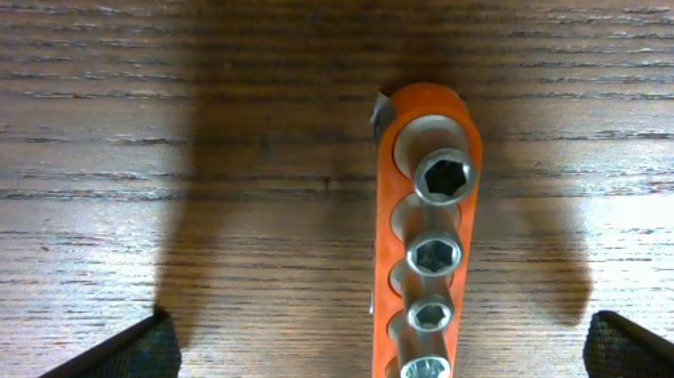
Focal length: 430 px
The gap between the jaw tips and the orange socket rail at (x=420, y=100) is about 5.5 cm.
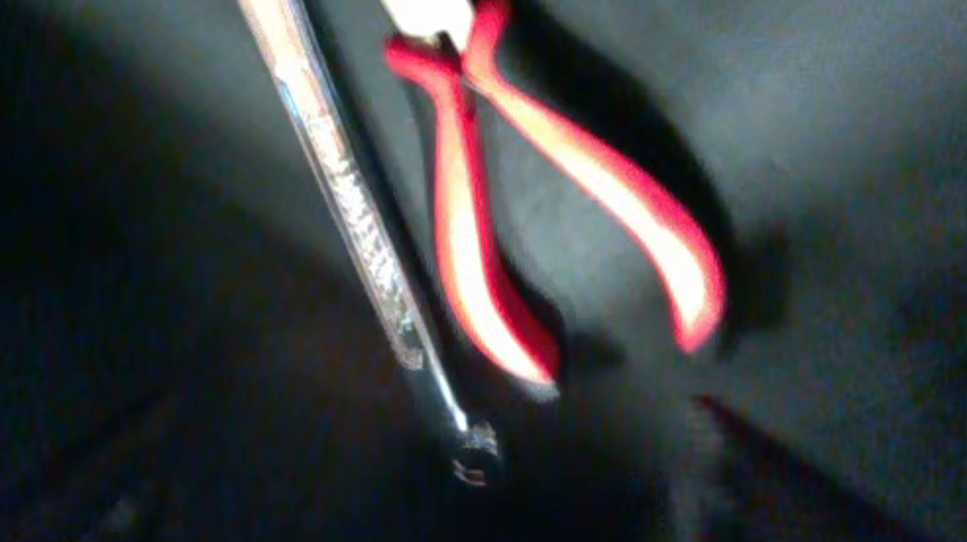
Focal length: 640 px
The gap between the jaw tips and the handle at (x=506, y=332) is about 3.8 cm.
